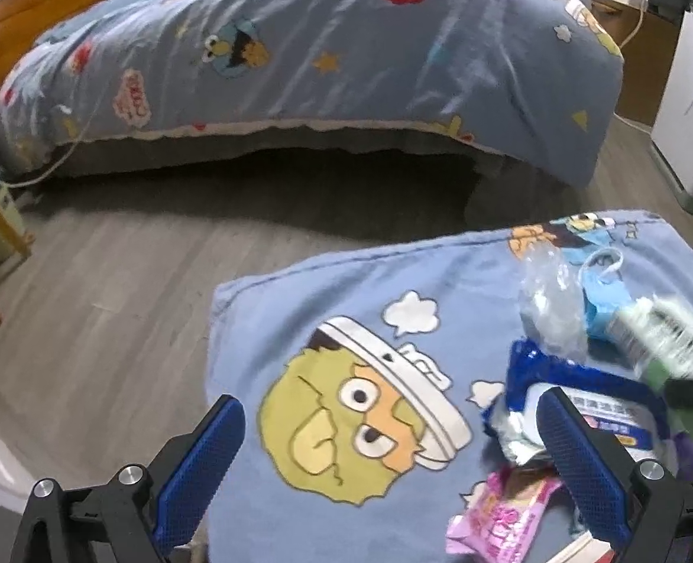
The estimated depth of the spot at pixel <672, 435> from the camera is 16.8cm.
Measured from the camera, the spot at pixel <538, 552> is 16.0cm away.
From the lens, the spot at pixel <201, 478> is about 7.9cm away.
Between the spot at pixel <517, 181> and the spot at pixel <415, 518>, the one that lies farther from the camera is the spot at pixel <517, 181>.
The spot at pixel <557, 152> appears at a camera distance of 48.1cm.
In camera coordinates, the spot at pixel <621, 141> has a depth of 92.3cm.
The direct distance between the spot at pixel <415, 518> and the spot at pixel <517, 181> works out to 58.5cm.
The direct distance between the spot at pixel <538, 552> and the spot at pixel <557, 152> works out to 54.4cm.
